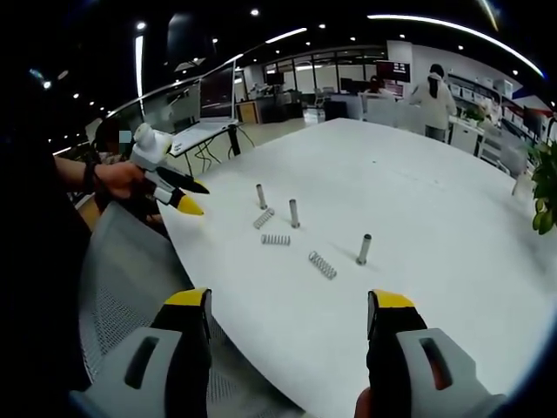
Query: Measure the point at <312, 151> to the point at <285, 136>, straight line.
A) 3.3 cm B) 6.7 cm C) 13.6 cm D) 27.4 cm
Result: D
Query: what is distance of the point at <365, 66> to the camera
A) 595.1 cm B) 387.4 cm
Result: B
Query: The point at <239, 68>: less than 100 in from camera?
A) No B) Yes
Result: A
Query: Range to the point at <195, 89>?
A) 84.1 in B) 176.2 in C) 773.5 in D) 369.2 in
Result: B
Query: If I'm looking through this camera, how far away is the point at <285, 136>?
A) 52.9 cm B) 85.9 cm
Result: B
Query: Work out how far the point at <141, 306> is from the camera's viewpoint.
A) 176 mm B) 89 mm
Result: A
